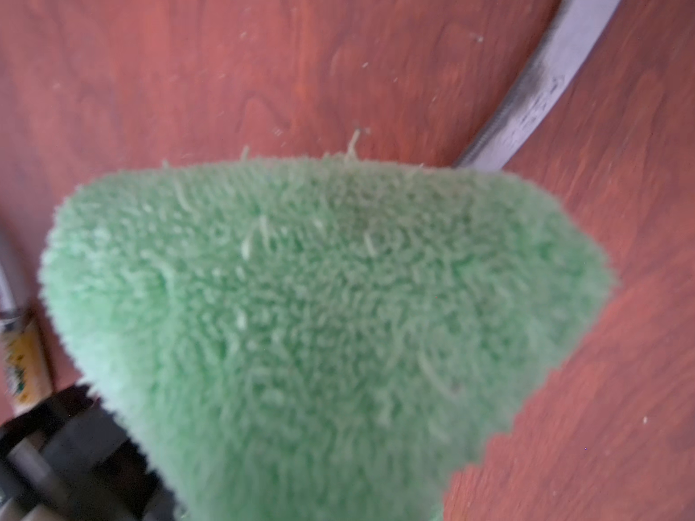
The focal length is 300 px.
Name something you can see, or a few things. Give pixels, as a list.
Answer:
- green rag (326, 314)

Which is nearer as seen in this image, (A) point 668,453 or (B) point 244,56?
(B) point 244,56

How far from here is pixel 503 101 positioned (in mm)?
112

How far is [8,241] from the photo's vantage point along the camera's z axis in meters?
0.176

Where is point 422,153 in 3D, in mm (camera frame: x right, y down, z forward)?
(30, -40, 123)

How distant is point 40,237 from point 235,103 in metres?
0.157

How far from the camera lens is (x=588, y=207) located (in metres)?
0.124

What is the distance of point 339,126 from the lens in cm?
12.2

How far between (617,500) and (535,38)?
0.761 feet

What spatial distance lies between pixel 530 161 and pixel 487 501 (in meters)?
0.200

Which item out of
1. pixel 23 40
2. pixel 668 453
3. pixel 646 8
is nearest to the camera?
pixel 646 8

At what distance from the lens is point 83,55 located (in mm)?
124

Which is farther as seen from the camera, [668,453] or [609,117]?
[668,453]

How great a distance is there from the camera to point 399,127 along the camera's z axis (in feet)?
0.393

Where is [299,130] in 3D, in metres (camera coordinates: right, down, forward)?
(-0.021, -0.051, 0.125)

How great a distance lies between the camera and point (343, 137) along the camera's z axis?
124mm

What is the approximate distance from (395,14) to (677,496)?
265 mm

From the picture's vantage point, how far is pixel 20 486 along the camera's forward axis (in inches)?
4.97
